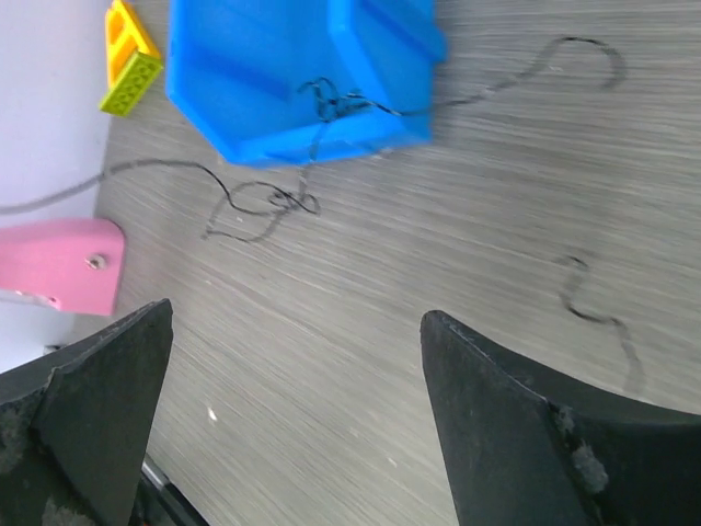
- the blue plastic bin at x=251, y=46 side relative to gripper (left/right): left
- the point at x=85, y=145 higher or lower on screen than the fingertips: higher
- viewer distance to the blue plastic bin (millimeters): 362
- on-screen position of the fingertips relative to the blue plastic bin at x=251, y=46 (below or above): below
